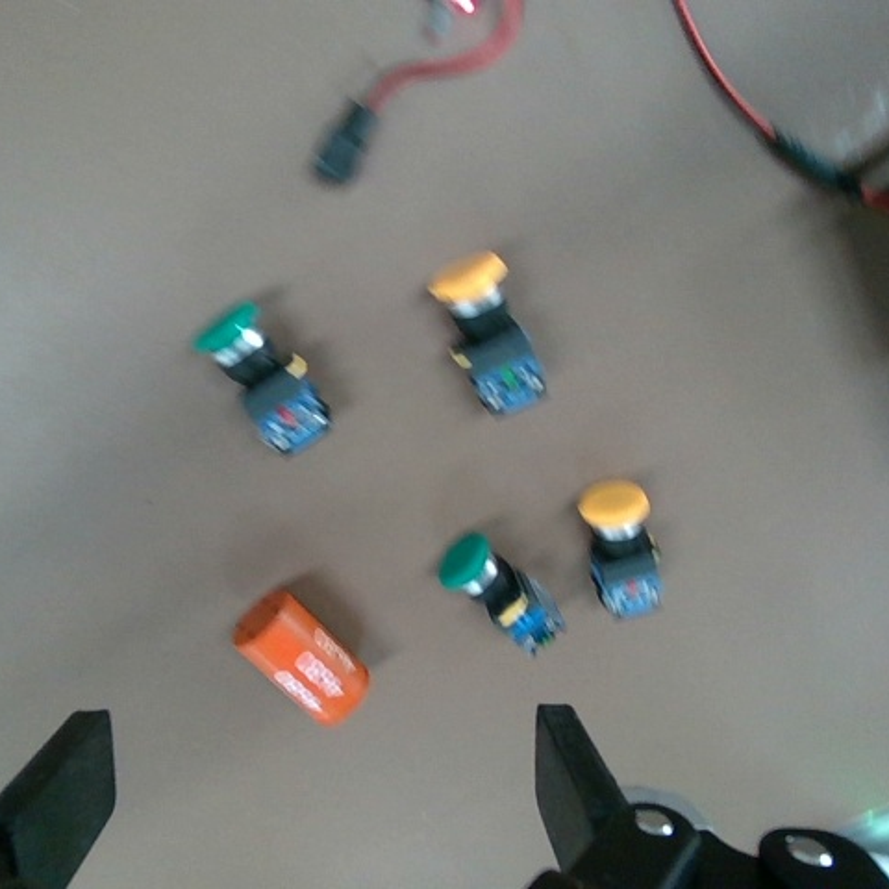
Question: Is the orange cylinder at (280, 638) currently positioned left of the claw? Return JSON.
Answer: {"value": true}

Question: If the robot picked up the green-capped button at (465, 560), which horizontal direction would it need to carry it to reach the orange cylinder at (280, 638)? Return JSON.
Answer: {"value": "left"}

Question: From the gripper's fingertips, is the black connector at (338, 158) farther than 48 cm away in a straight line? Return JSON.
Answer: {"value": false}

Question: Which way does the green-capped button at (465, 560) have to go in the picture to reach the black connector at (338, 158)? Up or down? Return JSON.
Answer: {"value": "up"}

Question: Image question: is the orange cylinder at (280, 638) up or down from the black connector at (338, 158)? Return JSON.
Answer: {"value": "down"}

